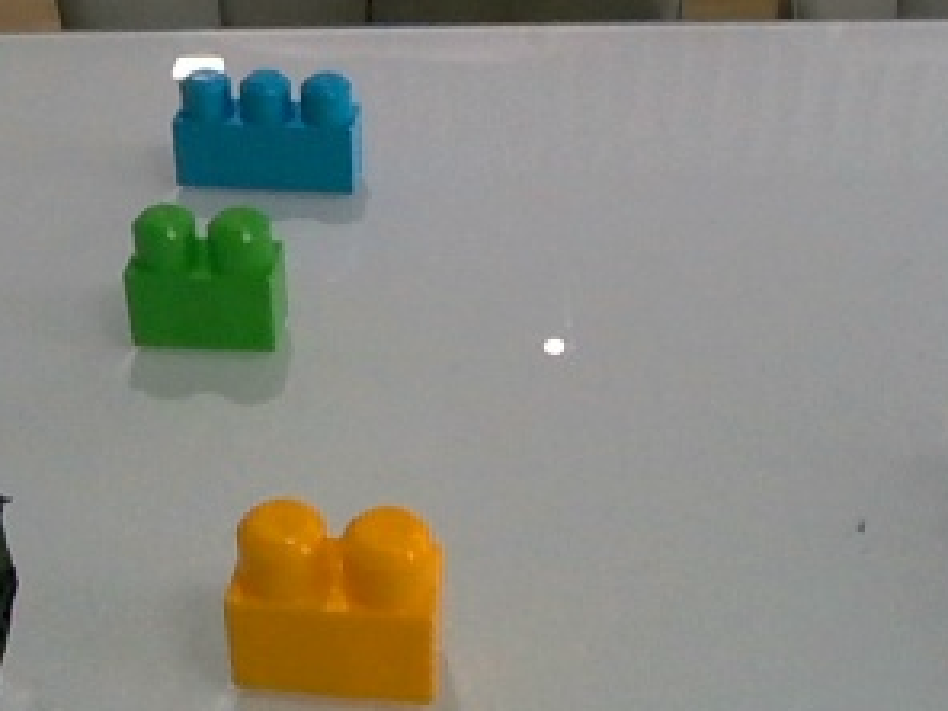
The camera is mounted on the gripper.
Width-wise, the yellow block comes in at 6 centimetres.
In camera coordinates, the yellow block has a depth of 38 centimetres.
